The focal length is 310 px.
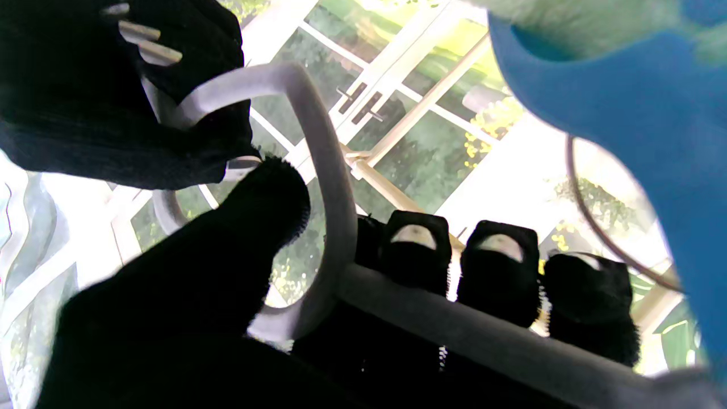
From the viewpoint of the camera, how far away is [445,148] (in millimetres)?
480

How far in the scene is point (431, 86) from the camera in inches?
20.73

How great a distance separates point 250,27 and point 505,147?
0.629 metres

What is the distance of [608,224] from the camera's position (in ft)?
1.304

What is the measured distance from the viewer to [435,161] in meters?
0.477

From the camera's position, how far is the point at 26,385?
0.618 metres

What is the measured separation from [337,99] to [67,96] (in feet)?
1.635

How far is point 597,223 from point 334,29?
58.2 centimetres

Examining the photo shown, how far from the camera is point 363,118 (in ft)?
1.785

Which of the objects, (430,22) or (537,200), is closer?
(537,200)

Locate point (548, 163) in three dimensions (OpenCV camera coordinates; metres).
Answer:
(0.250, -0.060, 0.439)

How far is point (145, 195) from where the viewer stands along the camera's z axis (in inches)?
27.29

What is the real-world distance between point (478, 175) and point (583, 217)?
14.4 cm

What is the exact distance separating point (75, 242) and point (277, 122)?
56.8 cm

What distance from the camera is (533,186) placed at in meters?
0.433

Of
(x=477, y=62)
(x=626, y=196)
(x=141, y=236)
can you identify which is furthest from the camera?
(x=141, y=236)

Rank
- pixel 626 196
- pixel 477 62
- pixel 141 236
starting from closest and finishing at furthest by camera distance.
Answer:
1. pixel 626 196
2. pixel 477 62
3. pixel 141 236

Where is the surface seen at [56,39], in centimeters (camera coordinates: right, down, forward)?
(-11.5, -6.0, 11.0)

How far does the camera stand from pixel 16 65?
9.7cm

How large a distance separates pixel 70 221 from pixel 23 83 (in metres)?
0.890

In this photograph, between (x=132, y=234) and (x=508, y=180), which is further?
(x=132, y=234)

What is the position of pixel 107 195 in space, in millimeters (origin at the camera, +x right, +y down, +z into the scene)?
(-629, -26, 729)

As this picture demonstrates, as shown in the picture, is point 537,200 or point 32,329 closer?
point 537,200
